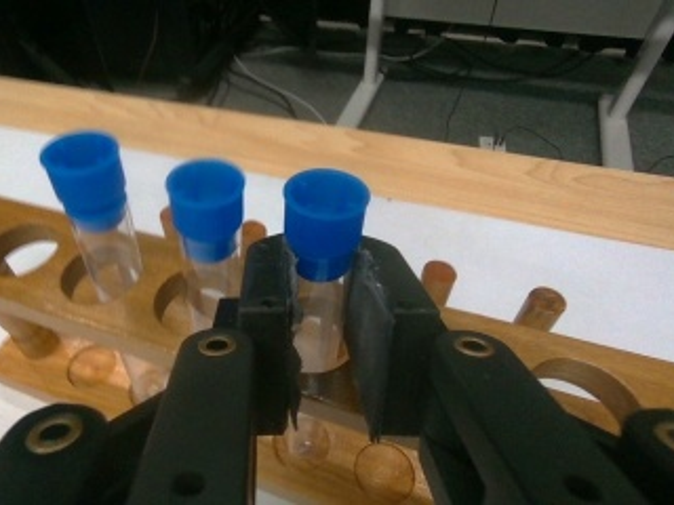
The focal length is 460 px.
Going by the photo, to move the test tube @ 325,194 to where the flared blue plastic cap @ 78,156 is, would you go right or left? left
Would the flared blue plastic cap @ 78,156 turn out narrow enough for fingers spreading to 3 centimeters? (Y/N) Y
